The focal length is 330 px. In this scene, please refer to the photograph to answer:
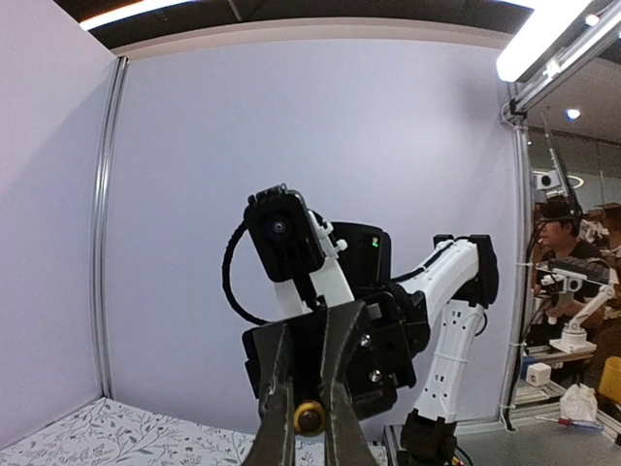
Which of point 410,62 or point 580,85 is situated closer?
point 580,85

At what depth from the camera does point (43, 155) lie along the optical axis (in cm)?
55.2

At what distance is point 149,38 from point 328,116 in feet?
8.10

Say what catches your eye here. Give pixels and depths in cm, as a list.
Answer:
- battery (308, 418): 8.4 cm

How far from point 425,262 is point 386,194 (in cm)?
29.1

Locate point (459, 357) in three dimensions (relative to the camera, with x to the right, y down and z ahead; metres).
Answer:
(0.228, 0.194, 0.439)

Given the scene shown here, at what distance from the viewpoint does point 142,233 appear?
740mm

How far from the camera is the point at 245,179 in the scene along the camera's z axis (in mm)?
735

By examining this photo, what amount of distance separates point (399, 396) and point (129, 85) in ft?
3.46

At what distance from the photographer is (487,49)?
66.8cm

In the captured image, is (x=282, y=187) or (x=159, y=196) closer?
(x=282, y=187)

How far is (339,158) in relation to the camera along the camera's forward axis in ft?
2.28

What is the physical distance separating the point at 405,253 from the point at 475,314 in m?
0.24

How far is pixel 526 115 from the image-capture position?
58.6 cm

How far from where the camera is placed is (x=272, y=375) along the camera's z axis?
0.14 m

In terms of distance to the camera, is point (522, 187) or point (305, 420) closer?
point (305, 420)

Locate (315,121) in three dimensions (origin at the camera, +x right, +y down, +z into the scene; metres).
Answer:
(0.017, -0.237, 0.706)

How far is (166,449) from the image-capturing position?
515mm
